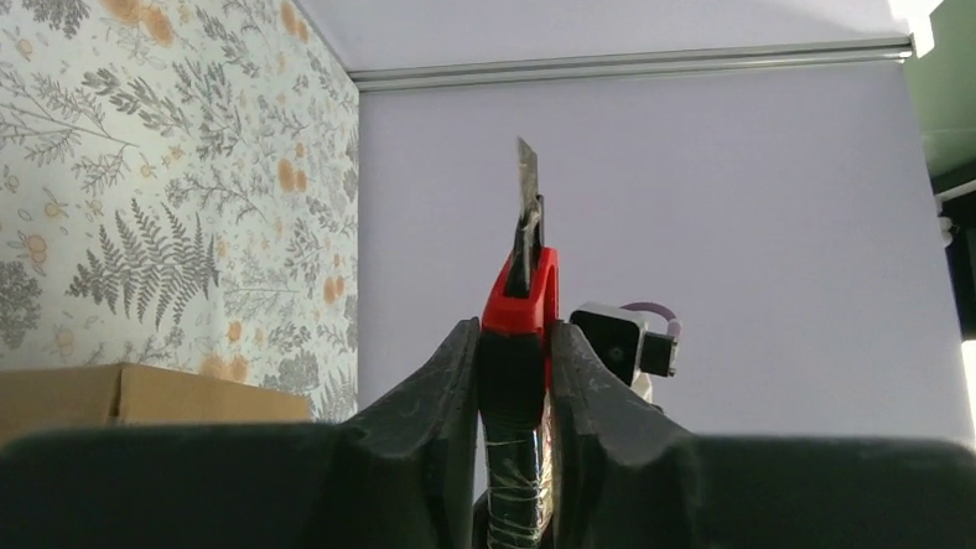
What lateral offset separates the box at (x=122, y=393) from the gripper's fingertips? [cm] left 17.2
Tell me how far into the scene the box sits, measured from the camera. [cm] 22.6
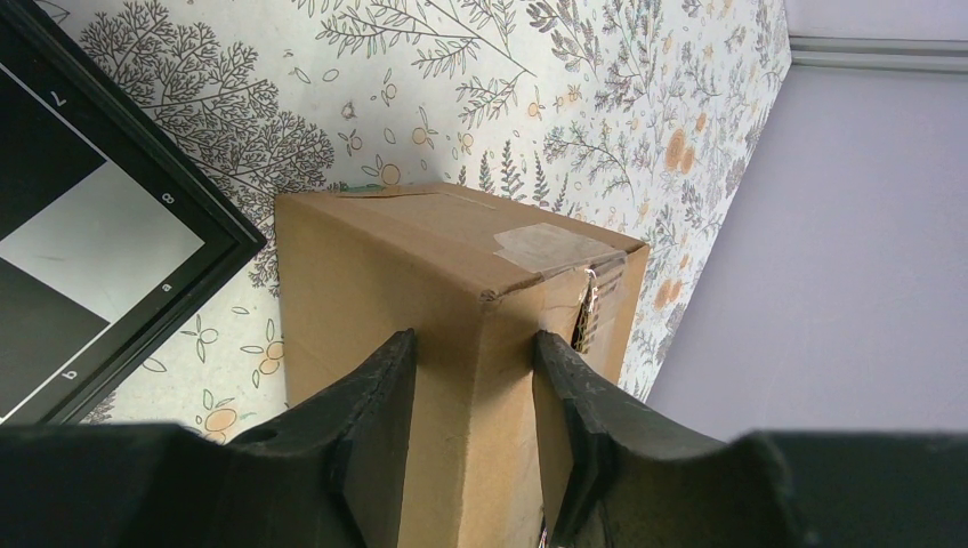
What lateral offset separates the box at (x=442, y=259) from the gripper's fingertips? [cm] left 1.0
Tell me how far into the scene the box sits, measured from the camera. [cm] 13.9
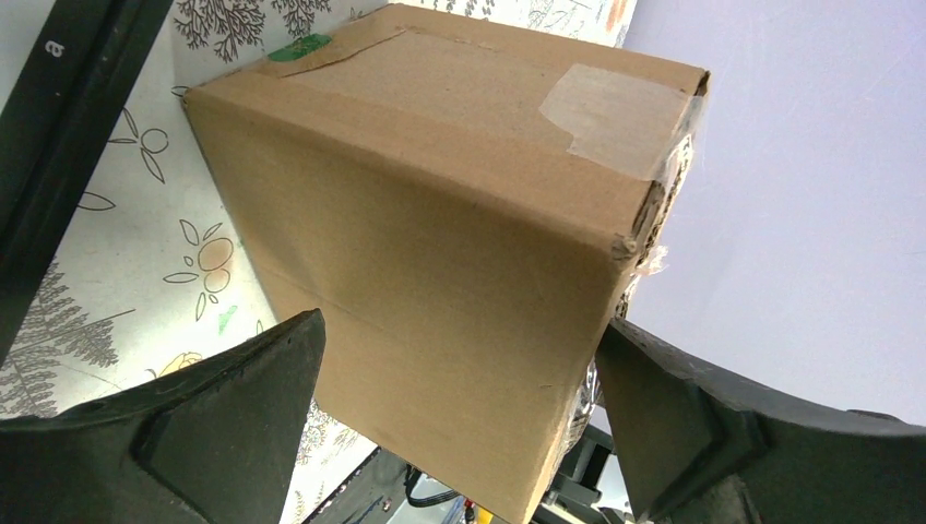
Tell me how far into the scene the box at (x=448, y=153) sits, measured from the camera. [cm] 10.1
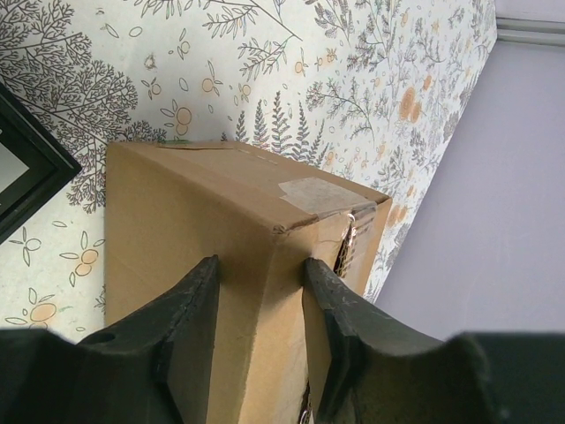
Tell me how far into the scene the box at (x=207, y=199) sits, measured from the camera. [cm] 14.6
